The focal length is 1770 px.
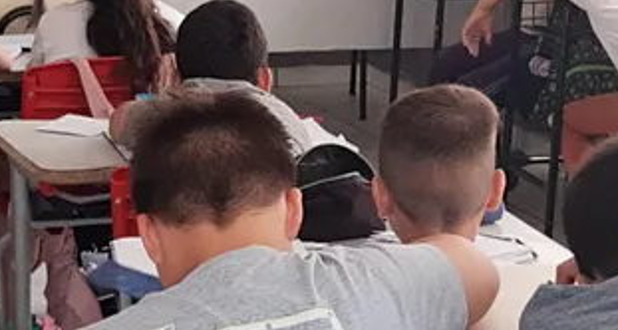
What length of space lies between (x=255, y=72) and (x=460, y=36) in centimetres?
330

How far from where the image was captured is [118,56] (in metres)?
3.81

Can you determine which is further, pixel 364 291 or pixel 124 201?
pixel 124 201

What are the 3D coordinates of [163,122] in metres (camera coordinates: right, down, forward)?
(-0.17, -0.05, 2.05)

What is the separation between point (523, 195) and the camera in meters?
5.76

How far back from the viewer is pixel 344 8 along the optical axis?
6516mm

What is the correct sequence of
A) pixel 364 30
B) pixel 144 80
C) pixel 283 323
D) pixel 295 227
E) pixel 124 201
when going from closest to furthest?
pixel 283 323, pixel 295 227, pixel 124 201, pixel 144 80, pixel 364 30

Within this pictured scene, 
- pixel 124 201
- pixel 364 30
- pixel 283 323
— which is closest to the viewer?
pixel 283 323

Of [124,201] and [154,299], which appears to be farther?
[124,201]

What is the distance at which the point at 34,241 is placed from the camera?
11.4ft

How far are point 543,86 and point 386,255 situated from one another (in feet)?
12.3

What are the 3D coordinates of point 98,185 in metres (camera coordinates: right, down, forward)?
(-0.42, 0.04, 3.55)

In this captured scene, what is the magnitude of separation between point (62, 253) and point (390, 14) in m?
3.02

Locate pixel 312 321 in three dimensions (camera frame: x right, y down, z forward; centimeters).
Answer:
(0, 15, 174)

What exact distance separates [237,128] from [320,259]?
220mm

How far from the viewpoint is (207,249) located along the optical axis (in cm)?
195

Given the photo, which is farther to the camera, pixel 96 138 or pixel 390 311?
pixel 96 138

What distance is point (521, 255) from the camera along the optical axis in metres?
2.53

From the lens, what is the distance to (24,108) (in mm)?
3680

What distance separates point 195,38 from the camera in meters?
3.26

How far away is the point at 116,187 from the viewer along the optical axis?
302cm

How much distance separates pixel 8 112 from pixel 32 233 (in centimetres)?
98

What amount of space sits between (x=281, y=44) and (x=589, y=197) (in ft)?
14.6
